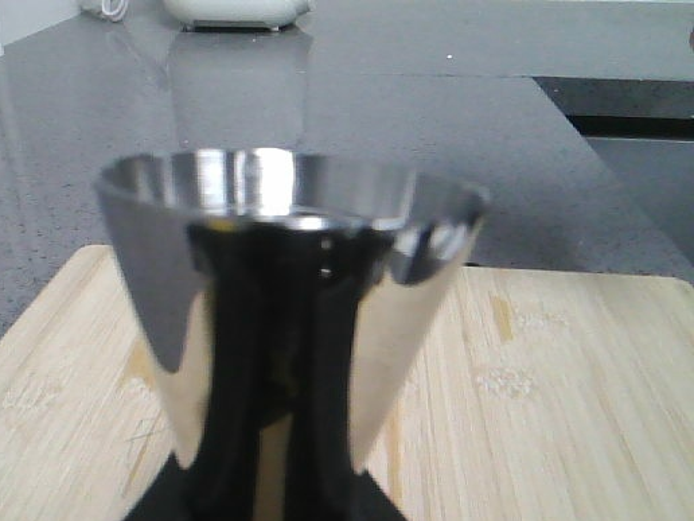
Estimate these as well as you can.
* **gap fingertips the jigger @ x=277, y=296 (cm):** 6.5
